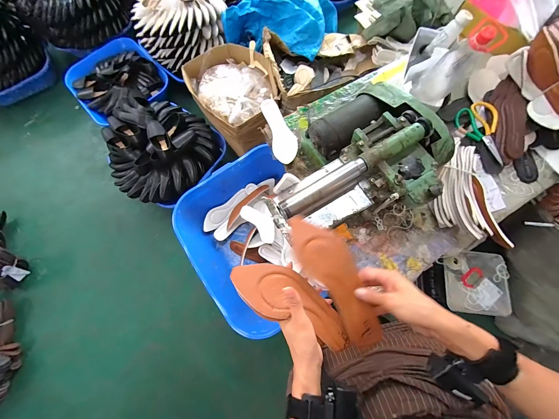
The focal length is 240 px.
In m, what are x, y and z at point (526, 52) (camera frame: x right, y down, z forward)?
(0.660, -0.420, 0.647)

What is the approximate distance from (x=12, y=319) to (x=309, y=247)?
1.772 m

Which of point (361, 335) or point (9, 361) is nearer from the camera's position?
point (361, 335)

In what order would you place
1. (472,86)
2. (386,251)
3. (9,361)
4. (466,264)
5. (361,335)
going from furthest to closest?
(9,361) → (466,264) → (472,86) → (386,251) → (361,335)

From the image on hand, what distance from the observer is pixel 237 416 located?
1230mm

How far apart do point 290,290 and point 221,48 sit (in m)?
1.329

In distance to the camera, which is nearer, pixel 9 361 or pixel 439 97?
pixel 439 97

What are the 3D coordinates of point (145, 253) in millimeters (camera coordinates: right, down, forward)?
(-774, 255, 1406)

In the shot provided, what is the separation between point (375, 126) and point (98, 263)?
1.587 meters

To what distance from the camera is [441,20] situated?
1.029 m

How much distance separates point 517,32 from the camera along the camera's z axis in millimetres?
729

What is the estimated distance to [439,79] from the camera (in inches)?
27.13

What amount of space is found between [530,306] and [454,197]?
73.0 cm

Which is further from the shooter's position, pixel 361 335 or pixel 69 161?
pixel 69 161

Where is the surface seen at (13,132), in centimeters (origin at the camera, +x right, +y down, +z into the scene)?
(-171.1, -49.7, 156.5)

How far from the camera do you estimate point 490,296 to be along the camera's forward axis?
0.925 m

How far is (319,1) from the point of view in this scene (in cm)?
128.3

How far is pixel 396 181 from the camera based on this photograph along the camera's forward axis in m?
0.439

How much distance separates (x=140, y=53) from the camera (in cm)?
157.3

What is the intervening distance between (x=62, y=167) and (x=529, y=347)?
2760 millimetres

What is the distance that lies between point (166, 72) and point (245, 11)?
61.4cm

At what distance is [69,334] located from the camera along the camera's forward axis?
1.318m

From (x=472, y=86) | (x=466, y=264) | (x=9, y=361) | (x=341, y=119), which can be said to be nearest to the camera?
(x=341, y=119)
